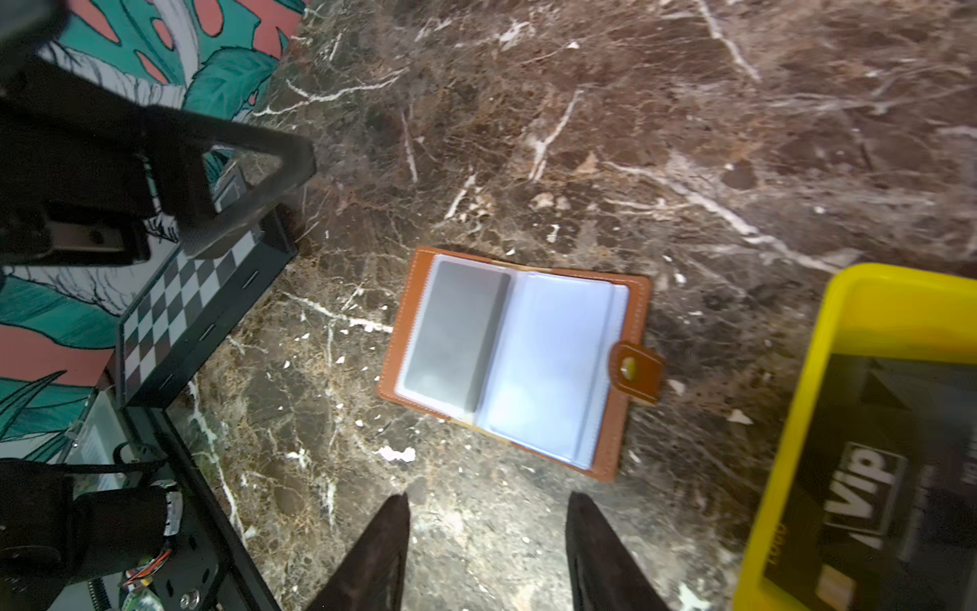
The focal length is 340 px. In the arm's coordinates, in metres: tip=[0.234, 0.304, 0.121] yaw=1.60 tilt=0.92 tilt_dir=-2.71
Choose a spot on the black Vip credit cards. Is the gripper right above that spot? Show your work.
Black Vip credit cards: pixel (871, 476)
Spot straight below the gripper: (573, 482)
Offset right in the picture ≈ 0.110 m
Offset up in the picture ≈ 0.007 m
Picture right, in the arm's axes = (cos(yaw), sin(yaw)) = (cos(1.60), sin(1.60)) = (-0.029, 1.000)
Picture up, in the arm's axes = (-sin(yaw), cos(yaw)) = (-1.000, -0.029)
Move = offset right × picture right + offset up × picture up = 0.110 × (-0.029, 1.000) + 0.007 × (-1.000, -0.029) = (-0.010, 0.110) m
Goal = tip + move = (0.234, 0.304) + (-0.010, 0.110) = (0.224, 0.414) m
Distance to move = √((-0.010)² + 0.110²) = 0.110 m
Lined up (within 0.02 m)? 0.110 ≥ 0.02, so no
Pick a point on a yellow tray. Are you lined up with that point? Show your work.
Yellow tray: pixel (793, 423)
Spot straight below the gripper: (573, 482)
Offset right in the picture ≈ 0.090 m
Offset up in the picture ≈ 0.023 m
Picture right, in the arm's axes = (cos(yaw), sin(yaw)) = (cos(1.60), sin(1.60)) = (-0.029, 1.000)
Picture up, in the arm's axes = (-sin(yaw), cos(yaw)) = (-1.000, -0.029)
Move = offset right × picture right + offset up × picture up = 0.090 × (-0.029, 1.000) + 0.023 × (-1.000, -0.029) = (-0.026, 0.089) m
Goal = tip + move = (0.234, 0.304) + (-0.026, 0.089) = (0.208, 0.393) m
Distance to move = √((-0.026)² + 0.089²) = 0.093 m
Lined up (within 0.02 m)? 0.093 ≥ 0.02, so no
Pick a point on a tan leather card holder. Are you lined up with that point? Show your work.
Tan leather card holder: pixel (515, 359)
Spot straight below the gripper: (573, 482)
Offset right in the picture ≈ -0.026 m
Offset up in the picture ≈ 0.064 m
Picture right, in the arm's axes = (cos(yaw), sin(yaw)) = (cos(1.60), sin(1.60)) = (-0.029, 1.000)
Picture up, in the arm's axes = (-sin(yaw), cos(yaw)) = (-1.000, -0.029)
Move = offset right × picture right + offset up × picture up = -0.026 × (-0.029, 1.000) + 0.064 × (-1.000, -0.029) = (-0.063, -0.028) m
Goal = tip + move = (0.234, 0.304) + (-0.063, -0.028) = (0.171, 0.276) m
Distance to move = √((-0.063)² + (-0.028)²) = 0.069 m
Lined up (within 0.02 m)? 0.069 ≥ 0.02, so no
